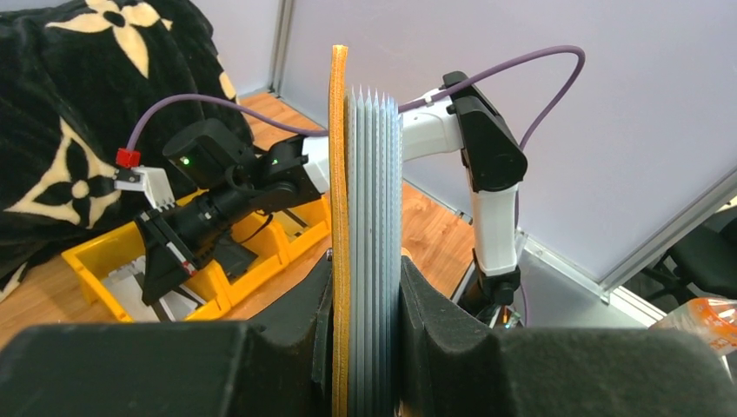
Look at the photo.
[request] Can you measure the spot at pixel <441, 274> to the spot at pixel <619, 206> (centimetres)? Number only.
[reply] 41.1
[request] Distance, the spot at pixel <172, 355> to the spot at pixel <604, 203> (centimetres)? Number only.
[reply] 92.2
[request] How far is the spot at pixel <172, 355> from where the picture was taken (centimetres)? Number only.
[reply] 3.3
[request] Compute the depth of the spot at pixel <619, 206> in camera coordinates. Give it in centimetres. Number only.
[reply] 78.7
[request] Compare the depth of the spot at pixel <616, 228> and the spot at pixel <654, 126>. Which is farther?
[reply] spot at pixel <616, 228>
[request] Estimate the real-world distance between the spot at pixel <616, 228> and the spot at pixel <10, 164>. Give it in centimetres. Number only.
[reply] 101.6
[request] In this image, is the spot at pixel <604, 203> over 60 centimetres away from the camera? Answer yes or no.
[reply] yes
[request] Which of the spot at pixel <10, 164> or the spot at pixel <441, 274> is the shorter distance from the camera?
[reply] spot at pixel <10, 164>
